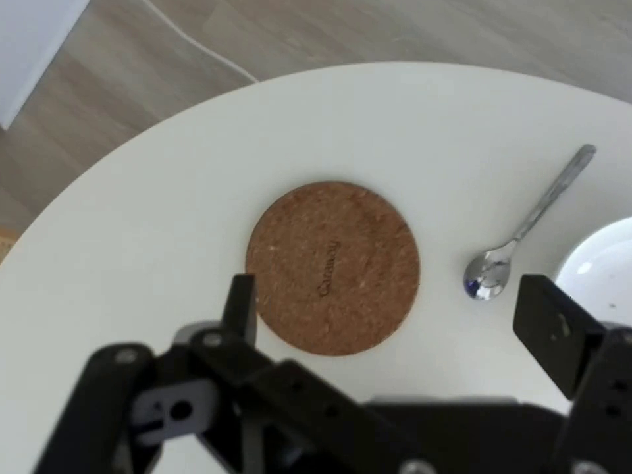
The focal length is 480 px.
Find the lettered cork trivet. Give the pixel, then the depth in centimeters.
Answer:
(333, 268), 50.4 centimeters

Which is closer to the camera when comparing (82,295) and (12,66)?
(82,295)

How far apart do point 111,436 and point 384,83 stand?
478 millimetres

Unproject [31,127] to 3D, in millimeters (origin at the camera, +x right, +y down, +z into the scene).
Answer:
(-822, -317, 1360)

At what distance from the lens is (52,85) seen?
53.28 inches

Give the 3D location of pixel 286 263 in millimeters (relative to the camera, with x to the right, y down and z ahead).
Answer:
(-31, 28, 509)

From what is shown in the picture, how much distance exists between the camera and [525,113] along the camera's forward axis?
48.1 centimetres

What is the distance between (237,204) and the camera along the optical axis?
52.9 cm

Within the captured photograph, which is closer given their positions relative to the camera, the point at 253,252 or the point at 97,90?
the point at 253,252

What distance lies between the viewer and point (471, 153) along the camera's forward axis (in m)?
0.492

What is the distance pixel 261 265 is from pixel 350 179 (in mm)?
131

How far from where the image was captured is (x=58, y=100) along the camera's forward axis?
4.428ft

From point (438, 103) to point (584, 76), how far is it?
0.859 m

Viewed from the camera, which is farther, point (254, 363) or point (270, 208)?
point (270, 208)

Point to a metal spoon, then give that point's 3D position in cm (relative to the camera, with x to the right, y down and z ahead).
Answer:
(498,261), at (17.7, 2.3, 47.9)

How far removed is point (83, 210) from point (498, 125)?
0.467 metres

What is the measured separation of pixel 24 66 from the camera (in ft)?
4.330

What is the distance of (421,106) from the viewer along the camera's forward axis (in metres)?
0.500

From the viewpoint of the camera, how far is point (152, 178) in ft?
1.790
